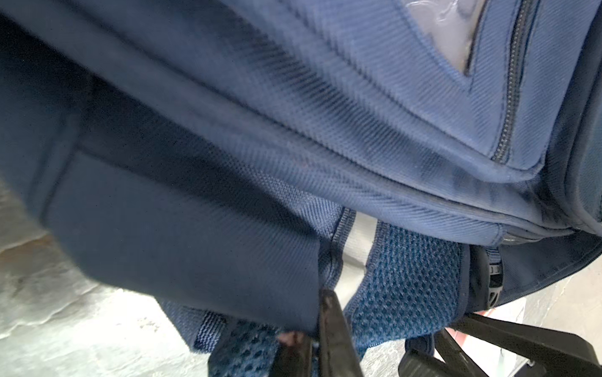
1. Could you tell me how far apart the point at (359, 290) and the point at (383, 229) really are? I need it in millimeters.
23 mm.
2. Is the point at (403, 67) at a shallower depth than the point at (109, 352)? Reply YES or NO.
YES.
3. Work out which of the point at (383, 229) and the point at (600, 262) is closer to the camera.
The point at (383, 229).
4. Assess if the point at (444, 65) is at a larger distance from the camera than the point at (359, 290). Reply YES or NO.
NO.
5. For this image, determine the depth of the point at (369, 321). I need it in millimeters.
110 mm.
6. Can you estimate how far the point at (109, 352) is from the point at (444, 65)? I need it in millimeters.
140 mm.
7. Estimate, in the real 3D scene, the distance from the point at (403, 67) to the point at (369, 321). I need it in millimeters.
86 mm.
